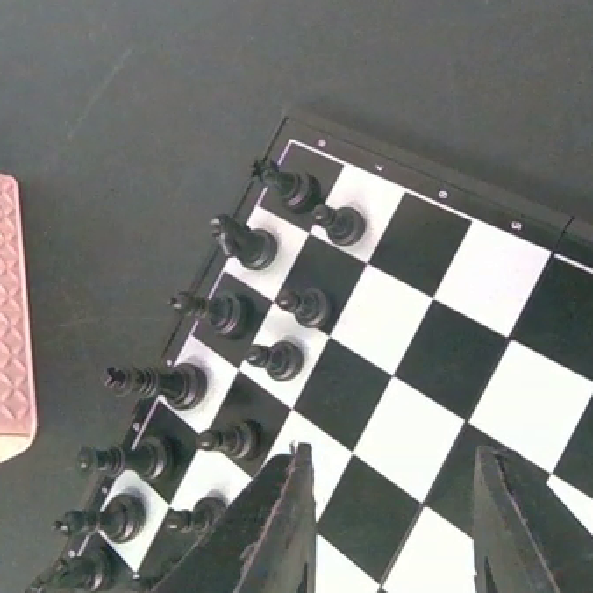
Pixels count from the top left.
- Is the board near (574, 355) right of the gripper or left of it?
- Right.
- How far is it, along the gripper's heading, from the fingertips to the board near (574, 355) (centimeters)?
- 11.3 centimeters.
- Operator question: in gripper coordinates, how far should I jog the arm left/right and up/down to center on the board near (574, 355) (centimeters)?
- 6.0 centimeters right, 5.5 centimeters down.
